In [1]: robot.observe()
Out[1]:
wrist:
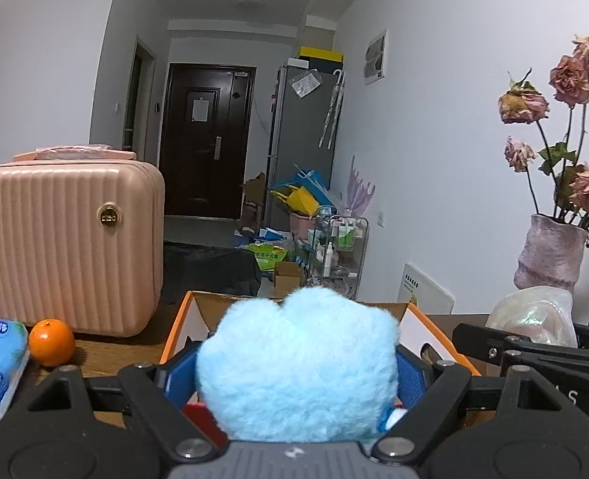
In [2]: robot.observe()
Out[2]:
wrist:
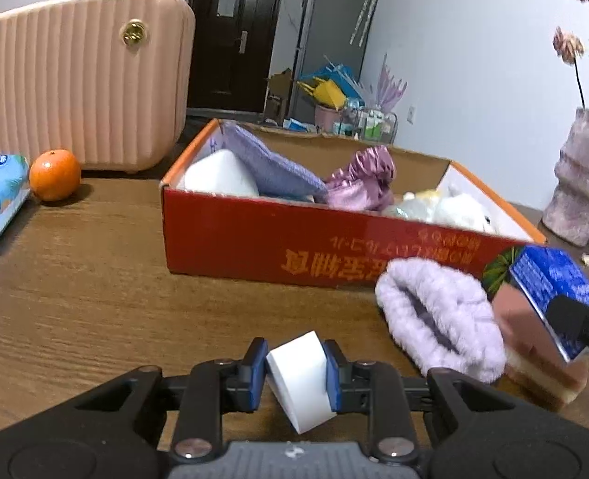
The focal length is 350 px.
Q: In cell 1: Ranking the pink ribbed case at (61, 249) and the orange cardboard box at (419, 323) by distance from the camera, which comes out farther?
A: My answer is the orange cardboard box.
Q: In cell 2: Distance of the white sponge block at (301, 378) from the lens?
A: The depth is 117 millimeters.
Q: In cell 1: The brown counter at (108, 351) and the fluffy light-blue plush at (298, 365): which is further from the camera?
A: The brown counter is further.
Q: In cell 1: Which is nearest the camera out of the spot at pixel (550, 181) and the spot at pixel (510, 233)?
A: The spot at pixel (550, 181) sits closer.
